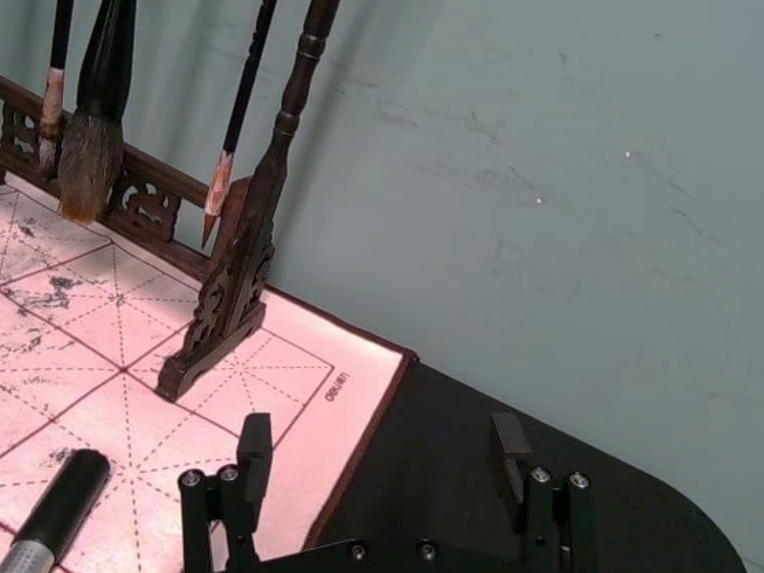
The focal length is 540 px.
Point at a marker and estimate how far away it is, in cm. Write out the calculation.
Pixel: (40, 543)
Endpoints: (31, 513), (73, 540)
Size in the image = √((73 − 31)² + (540 − 513)²) = 50 px
Actual size ≈ 2.0 cm
Depth = focal length × actual size ÷ size in the image = 540 × 2.0 ÷ 50 = 21.6 cm
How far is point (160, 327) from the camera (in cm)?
35.4
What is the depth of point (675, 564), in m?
0.321
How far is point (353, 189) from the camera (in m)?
0.409
